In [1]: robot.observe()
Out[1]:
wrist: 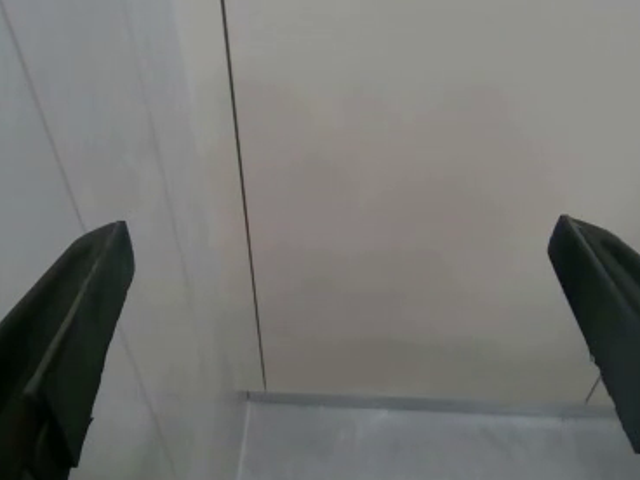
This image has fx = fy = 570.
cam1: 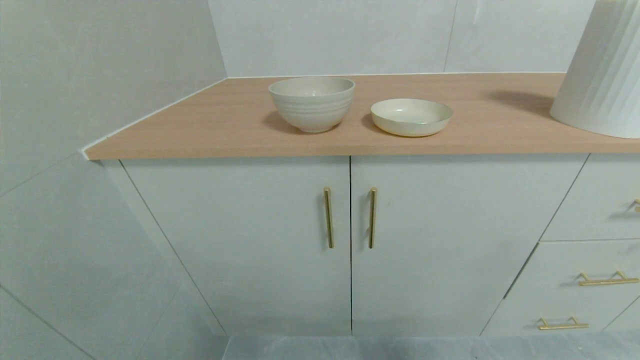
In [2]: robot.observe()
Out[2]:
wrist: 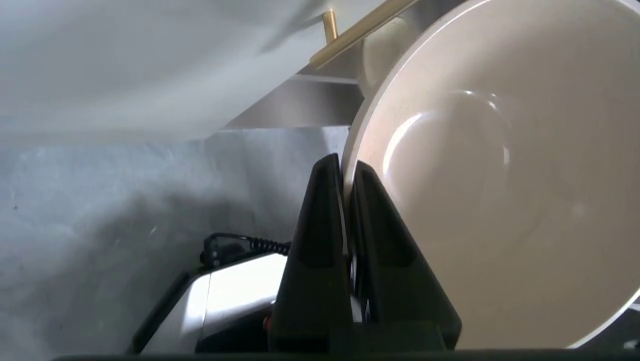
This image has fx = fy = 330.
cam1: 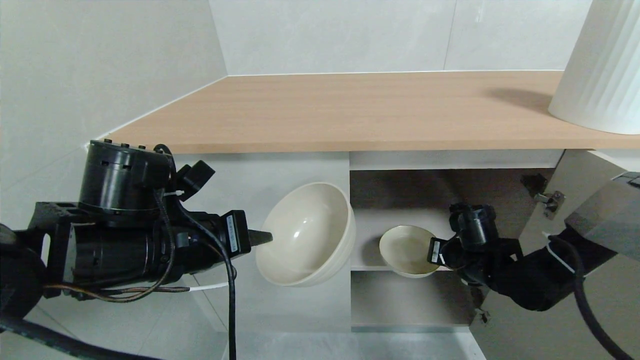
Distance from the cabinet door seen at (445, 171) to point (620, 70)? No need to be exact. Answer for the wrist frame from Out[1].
Approx. 17 cm.
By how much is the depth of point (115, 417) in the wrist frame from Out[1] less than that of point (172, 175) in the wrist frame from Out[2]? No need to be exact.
36 cm.
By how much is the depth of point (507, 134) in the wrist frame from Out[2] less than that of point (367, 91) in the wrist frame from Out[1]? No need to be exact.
32 cm.
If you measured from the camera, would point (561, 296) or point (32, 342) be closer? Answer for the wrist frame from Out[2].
Point (561, 296).
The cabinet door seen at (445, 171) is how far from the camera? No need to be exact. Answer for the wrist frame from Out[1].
Approx. 56 cm.
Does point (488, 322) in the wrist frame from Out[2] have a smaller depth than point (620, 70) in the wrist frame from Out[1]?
Yes.
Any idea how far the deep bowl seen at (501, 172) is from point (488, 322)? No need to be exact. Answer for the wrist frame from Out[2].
Approx. 8 cm.
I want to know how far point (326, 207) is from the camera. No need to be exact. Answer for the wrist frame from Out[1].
Approx. 59 cm.
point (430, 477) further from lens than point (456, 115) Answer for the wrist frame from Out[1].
Yes.
